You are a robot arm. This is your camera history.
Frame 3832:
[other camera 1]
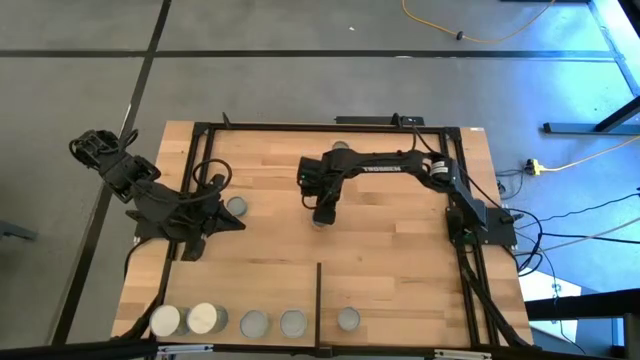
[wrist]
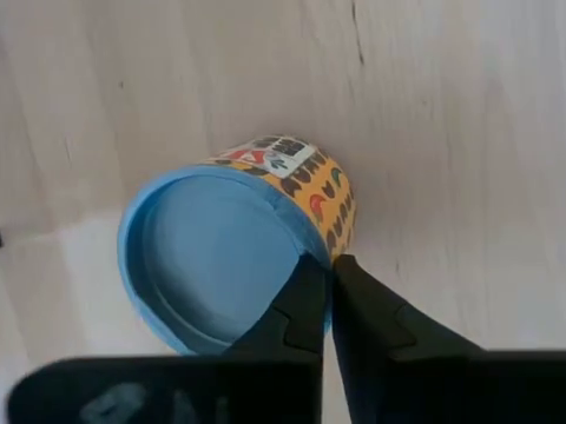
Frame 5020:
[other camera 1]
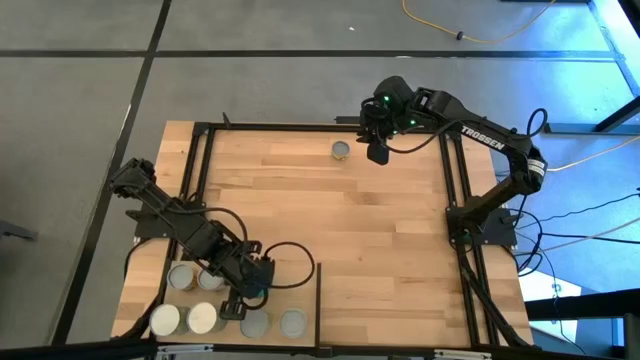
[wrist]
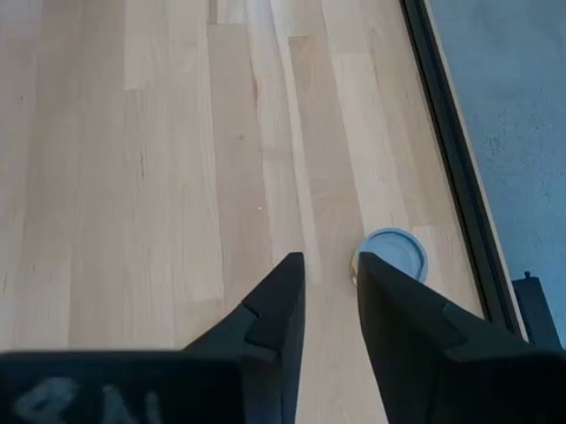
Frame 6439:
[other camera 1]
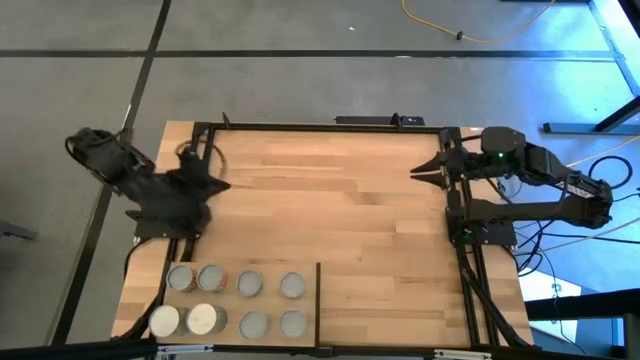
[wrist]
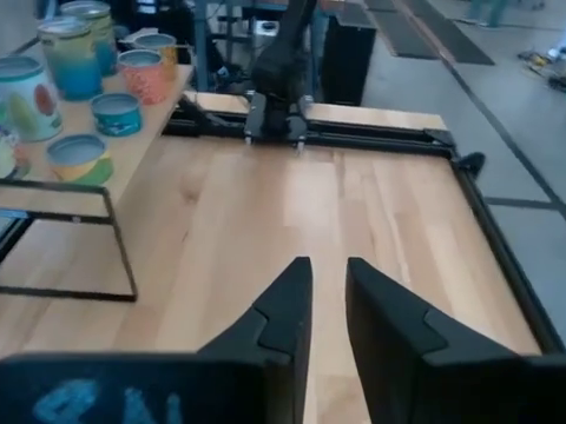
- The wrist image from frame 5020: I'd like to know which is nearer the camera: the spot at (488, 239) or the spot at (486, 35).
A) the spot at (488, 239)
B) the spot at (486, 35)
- A
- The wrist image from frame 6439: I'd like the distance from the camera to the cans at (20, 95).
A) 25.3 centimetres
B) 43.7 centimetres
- B
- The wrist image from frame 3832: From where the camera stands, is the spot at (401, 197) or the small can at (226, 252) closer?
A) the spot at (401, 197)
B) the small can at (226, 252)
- B
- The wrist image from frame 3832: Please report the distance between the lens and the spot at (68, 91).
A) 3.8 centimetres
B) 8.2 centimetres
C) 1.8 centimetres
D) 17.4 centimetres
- D
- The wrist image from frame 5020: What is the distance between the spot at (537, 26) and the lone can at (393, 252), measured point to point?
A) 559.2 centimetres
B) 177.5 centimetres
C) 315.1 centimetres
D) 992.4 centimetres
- B
